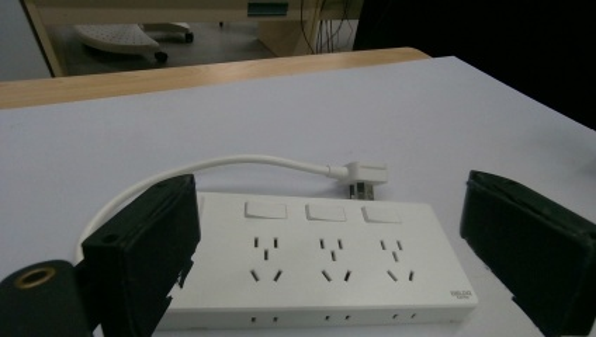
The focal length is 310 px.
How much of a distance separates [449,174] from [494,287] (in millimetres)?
129

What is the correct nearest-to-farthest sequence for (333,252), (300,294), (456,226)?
(300,294) < (333,252) < (456,226)

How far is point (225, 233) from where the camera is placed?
0.199 metres

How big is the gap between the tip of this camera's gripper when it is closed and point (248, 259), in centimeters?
9.8

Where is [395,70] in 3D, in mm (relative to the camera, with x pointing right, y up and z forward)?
(167, 168, 523)

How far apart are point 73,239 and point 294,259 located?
0.150 metres

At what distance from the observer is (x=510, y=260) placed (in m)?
0.076

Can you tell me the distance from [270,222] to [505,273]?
152 mm

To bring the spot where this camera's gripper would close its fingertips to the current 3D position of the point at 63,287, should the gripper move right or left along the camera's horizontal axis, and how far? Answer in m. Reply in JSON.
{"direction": "left", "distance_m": 0.052}

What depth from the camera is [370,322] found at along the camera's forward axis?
0.627 ft

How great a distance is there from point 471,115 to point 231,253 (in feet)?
1.348

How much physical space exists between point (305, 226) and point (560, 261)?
0.159 m

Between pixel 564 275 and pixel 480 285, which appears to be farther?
pixel 480 285

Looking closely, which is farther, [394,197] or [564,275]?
[394,197]

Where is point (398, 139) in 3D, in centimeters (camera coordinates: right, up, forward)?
(11.9, 3.5, 36.4)

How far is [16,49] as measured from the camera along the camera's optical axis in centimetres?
108.0

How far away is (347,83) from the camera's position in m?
0.453

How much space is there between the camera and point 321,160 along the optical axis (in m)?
0.310

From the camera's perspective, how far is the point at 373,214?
0.231 meters

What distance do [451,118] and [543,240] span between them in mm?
406

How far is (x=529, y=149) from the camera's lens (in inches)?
15.78

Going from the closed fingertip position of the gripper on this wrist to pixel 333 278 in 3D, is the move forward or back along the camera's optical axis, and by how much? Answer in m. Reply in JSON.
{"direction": "forward", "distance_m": 0.075}

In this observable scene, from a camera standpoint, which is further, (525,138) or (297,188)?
(525,138)

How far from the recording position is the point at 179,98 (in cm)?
34.8

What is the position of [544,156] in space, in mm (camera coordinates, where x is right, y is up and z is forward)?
(320, 16, 393)

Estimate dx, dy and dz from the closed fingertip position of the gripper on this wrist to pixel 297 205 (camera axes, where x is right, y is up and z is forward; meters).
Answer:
(-0.010, -0.020, 0.113)

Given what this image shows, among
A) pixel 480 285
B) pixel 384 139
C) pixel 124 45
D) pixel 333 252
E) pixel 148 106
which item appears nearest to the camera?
pixel 333 252
